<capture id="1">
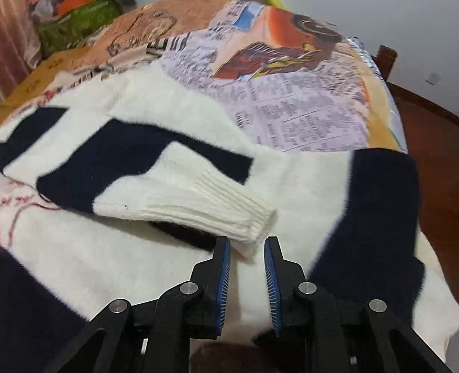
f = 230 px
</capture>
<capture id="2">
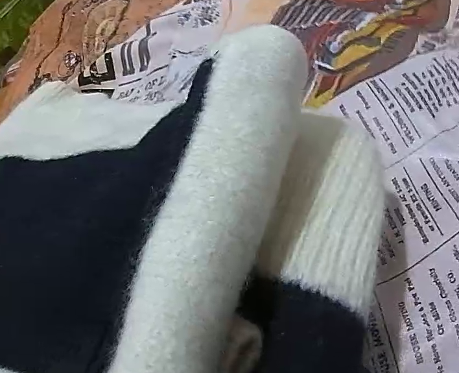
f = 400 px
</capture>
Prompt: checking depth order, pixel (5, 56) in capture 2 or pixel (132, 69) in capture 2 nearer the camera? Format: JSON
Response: {"estimate": "pixel (132, 69) in capture 2"}

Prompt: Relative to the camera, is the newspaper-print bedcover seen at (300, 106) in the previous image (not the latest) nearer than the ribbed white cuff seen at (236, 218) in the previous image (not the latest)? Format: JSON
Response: {"estimate": false}

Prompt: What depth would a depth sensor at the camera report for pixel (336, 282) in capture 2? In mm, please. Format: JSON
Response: {"estimate_mm": 97}

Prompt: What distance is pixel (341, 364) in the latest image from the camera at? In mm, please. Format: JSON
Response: {"estimate_mm": 86}

